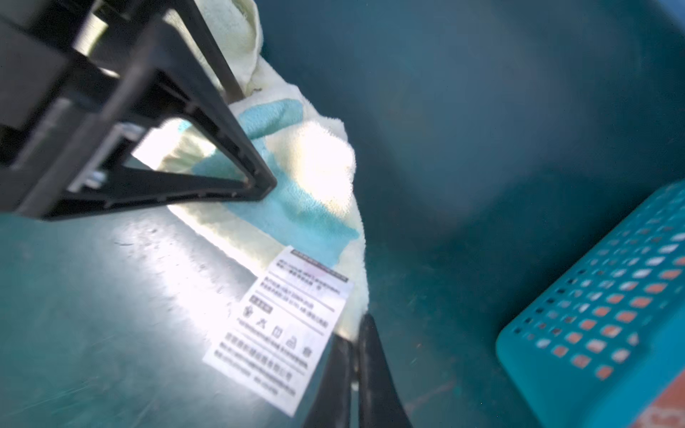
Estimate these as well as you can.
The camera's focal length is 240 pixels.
<question>Find the depth of the point at (262, 70).</question>
<answer>around 16.0 centimeters</answer>
<question>Depth of the point at (592, 190) from the viewer?</question>
<answer>around 19.5 centimeters</answer>
<question>Need to know the nearer one: the point at (236, 195) or the point at (387, 306).</question>
<answer>the point at (236, 195)</answer>
